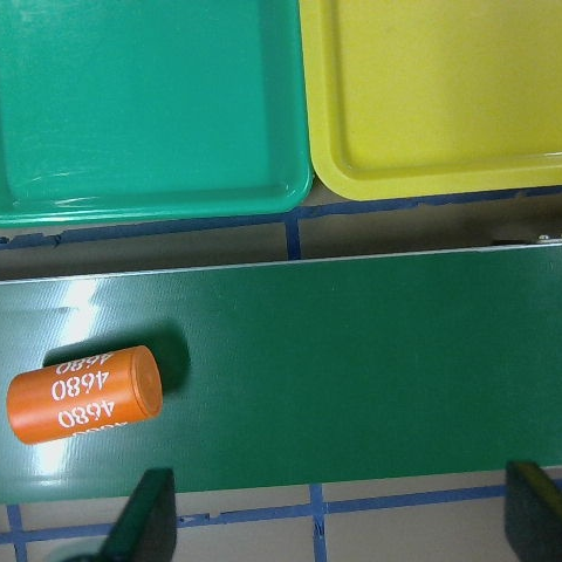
Should the hand be moved left or right to match up with the green tray at (108, 110)?
Answer: left
which way in the cam pic up or down so the jaws face the green tray at (108, 110)
Answer: up
Would the gripper still be short of the green tray at (108, 110) after advancing 0.5 m in the direction it points? True or false?
Answer: false
